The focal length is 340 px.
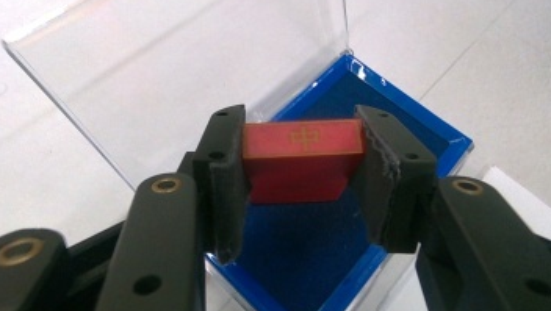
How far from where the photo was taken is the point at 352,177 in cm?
11.0

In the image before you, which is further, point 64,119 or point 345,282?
point 64,119

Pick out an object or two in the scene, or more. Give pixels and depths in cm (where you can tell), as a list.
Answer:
- blue-lined box (414, 125)
- red block (302, 160): 10.0 cm

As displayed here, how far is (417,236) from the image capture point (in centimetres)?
8.6

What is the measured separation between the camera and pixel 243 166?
9.7cm

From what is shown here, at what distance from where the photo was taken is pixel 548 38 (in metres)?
0.236

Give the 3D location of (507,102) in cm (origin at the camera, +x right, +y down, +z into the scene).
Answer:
(14.2, -3.2, 20.7)

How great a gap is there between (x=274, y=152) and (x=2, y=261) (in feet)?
0.213

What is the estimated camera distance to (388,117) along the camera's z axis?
0.102 meters

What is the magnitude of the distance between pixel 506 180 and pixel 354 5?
14.8 centimetres

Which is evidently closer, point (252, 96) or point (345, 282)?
point (345, 282)

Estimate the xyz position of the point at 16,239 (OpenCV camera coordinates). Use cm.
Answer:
(-4.7, 1.5, 6.1)

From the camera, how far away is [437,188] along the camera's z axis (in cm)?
7.7

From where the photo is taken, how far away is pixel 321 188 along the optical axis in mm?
116

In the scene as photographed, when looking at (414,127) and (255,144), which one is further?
(414,127)

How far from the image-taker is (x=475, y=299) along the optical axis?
0.058 m

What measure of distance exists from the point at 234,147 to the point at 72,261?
43 mm

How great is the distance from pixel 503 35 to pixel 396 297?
0.199m
